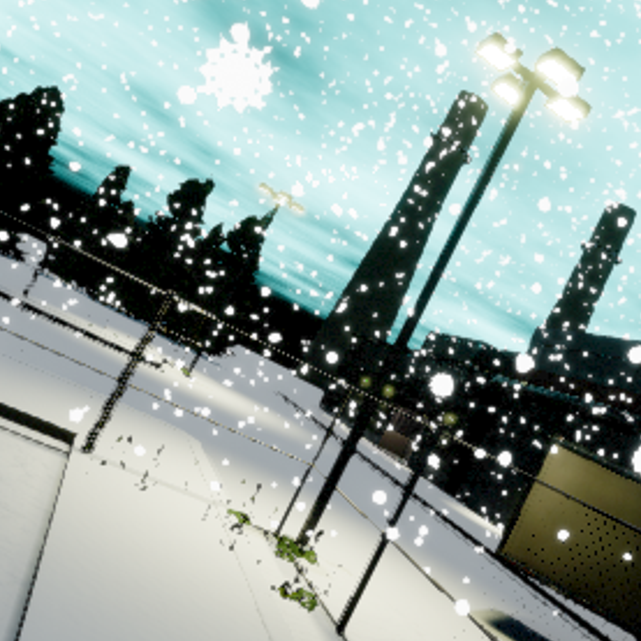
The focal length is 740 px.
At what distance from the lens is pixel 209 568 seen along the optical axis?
380 inches

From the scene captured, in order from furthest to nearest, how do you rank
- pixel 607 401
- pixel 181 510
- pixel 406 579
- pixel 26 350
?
pixel 607 401
pixel 26 350
pixel 406 579
pixel 181 510

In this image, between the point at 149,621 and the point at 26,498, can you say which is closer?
the point at 149,621

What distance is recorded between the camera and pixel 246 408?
36581mm

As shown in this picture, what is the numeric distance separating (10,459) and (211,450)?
9469 millimetres

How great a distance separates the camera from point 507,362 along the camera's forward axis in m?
54.0

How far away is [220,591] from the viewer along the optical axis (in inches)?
354

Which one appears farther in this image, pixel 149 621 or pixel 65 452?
pixel 65 452

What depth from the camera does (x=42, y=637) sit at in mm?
6162

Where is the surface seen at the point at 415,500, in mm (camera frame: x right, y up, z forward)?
(4171, -7739, 30898)

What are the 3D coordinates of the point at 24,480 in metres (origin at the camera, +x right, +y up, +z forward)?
(-3.82, -2.15, 10.39)

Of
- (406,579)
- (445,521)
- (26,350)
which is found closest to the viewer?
(406,579)

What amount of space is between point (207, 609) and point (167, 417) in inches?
565

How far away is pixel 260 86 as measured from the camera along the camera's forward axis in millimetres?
1625

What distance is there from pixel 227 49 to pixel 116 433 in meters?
14.5

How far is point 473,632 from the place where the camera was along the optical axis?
44.7 ft

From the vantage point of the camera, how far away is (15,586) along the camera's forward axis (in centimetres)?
720

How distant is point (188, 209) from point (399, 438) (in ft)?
89.0

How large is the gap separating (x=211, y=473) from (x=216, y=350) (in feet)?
154

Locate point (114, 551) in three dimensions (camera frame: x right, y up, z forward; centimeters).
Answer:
(-227, -266, 874)

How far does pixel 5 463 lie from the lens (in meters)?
10.7

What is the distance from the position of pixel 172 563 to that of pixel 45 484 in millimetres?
2461

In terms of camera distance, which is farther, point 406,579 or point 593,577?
point 406,579
